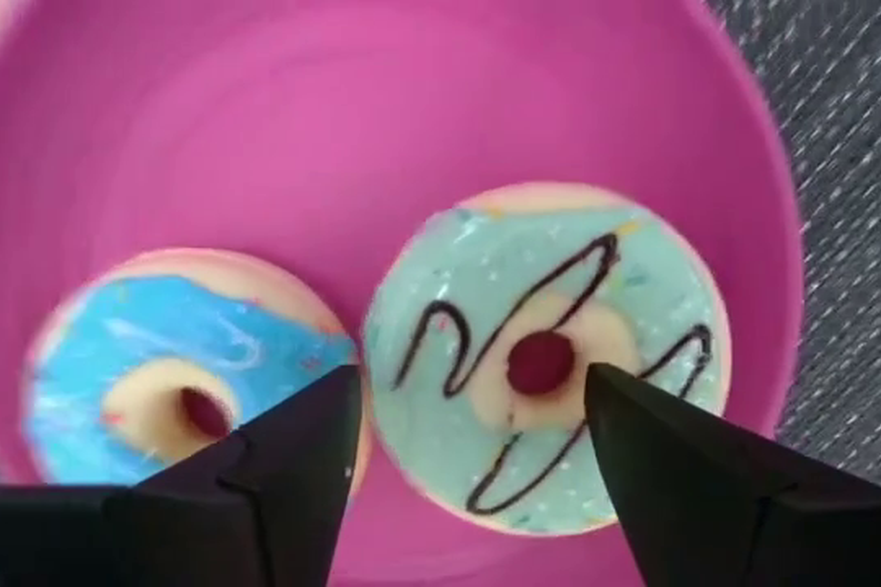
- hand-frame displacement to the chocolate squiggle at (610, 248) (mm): right by 26, up by 29, forward by 7
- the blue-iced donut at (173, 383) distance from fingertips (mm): 69
